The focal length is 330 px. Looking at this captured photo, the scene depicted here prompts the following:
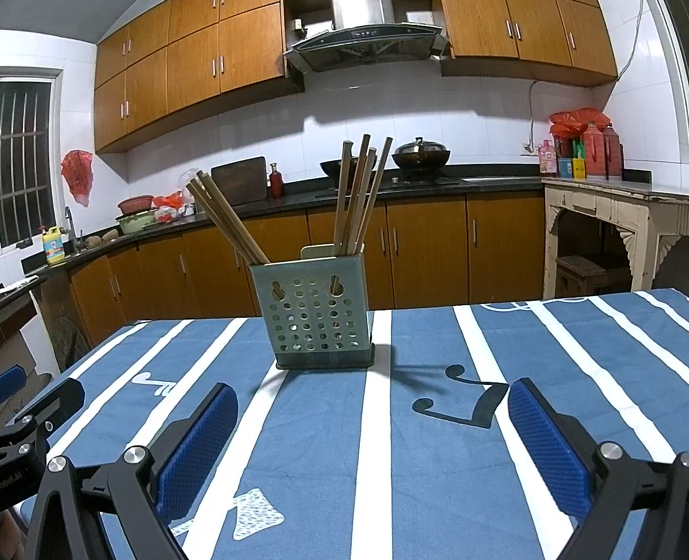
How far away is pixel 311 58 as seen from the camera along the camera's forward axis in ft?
5.199

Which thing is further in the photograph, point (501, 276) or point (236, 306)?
point (236, 306)

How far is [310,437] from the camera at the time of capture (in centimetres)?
29.2

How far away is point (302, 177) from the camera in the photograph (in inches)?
81.86

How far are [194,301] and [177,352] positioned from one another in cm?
147.7

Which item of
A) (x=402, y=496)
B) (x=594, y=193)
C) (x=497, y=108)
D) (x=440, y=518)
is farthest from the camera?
(x=497, y=108)

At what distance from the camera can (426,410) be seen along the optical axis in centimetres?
30.6

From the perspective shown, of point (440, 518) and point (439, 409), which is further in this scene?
point (439, 409)

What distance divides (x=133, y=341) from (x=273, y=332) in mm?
369

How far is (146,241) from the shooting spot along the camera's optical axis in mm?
1752

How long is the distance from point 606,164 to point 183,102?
263.2 cm

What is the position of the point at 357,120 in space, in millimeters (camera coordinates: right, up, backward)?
(69, 1019, -1917)

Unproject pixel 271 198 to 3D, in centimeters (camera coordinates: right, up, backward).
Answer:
(-49.3, 54.5, -209.8)

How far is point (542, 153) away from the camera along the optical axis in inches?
67.43

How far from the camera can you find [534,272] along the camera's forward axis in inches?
58.47

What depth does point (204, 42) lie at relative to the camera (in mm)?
1510

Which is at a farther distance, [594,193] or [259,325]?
[594,193]

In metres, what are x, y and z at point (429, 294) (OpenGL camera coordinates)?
(0.432, -0.071, -1.617)

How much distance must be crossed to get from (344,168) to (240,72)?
70.35 inches

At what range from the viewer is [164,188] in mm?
2243

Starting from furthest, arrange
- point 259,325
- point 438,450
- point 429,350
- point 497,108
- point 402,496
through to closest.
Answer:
point 497,108, point 259,325, point 429,350, point 438,450, point 402,496

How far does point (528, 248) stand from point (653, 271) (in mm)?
835

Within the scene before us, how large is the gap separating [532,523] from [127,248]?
7.091 feet
